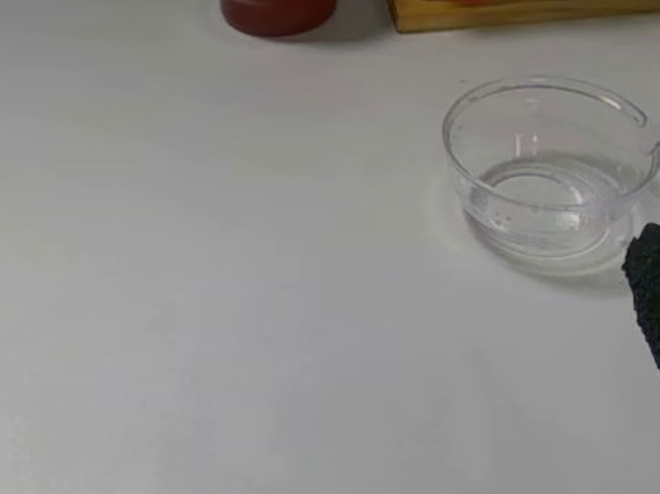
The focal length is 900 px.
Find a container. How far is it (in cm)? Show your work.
Position in the image: (554, 146)
Edge pixels: (444, 122), (633, 209)
Apparent size = sqrt((633 - 444)**2 + (209 - 122)**2) = 208 px
Actual size ~ 9.1 cm
Depth = focal length * actual size / apparent size = 900 * 9.1 / 208 = 39.4 cm
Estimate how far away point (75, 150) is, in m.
0.447
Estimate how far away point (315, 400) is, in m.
0.337
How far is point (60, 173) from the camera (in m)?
0.437
